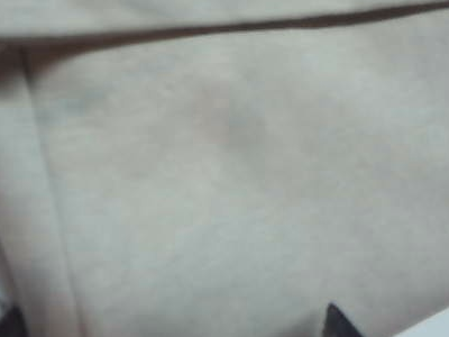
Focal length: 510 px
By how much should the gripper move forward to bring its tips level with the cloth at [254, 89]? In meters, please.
0.051
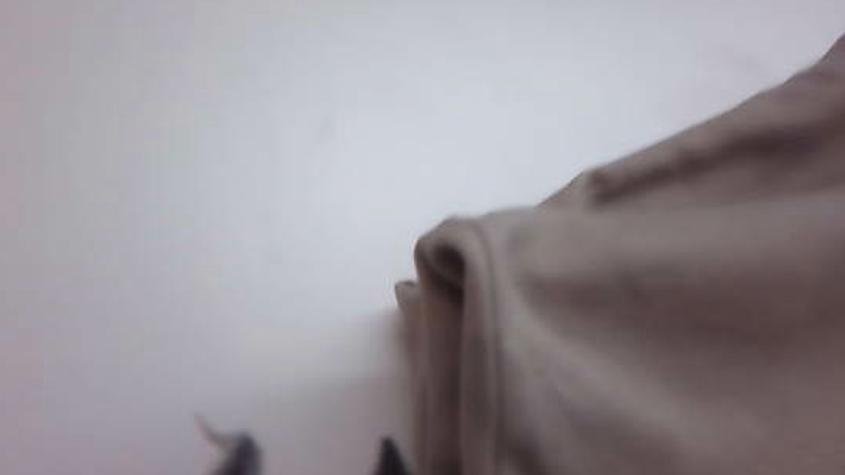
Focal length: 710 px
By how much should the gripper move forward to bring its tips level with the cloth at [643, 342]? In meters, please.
0.083
